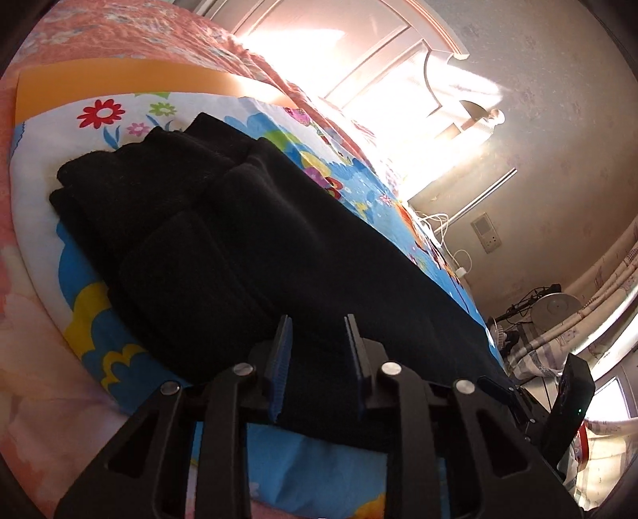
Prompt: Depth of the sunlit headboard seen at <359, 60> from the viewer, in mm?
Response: 716

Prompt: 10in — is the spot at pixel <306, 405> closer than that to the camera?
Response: Yes

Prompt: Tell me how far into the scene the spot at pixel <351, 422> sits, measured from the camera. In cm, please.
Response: 12.4

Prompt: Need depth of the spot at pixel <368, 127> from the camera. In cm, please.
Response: 83.6

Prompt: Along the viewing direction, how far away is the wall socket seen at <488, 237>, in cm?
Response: 90.7

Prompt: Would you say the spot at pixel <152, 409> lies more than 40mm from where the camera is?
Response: Yes

